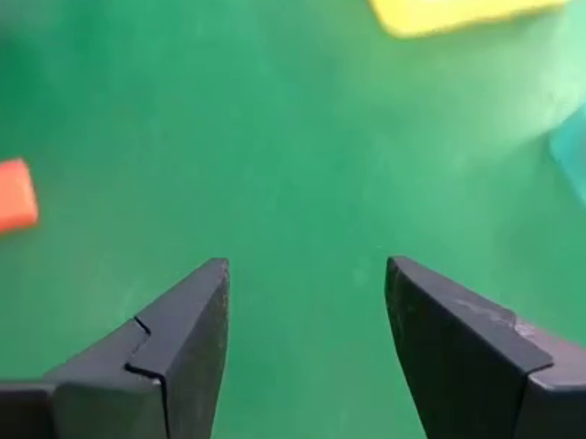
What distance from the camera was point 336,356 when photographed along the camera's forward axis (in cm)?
27.5

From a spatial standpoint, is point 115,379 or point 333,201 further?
point 333,201

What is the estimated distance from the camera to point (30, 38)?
0.286 meters

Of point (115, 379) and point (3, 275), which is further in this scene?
point (3, 275)

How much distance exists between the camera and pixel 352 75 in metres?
0.326

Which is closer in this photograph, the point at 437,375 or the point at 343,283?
the point at 437,375

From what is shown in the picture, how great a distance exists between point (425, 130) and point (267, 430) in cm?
21.4

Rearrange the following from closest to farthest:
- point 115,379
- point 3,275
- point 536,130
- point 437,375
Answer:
point 115,379 < point 437,375 < point 3,275 < point 536,130

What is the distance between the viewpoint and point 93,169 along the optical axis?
0.274 meters

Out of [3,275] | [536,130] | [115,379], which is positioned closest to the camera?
[115,379]

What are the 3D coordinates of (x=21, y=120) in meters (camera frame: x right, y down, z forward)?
(-0.162, -0.059, 0.272)

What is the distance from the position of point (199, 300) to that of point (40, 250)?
21.7cm

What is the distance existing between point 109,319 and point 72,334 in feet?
0.065

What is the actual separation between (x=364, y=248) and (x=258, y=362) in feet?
0.304

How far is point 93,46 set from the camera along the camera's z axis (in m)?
0.292

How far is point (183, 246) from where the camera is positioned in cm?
27.3

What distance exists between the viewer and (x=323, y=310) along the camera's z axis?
0.919 ft

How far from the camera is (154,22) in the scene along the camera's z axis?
0.995 ft

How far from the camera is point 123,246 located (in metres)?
0.267

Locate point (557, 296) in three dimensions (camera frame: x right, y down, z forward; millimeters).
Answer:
(170, 49, 312)

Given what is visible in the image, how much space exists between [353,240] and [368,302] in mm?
38

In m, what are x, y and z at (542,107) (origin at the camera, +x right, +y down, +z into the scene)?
(0.183, -0.082, 0.349)

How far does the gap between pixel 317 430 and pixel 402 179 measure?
161 mm
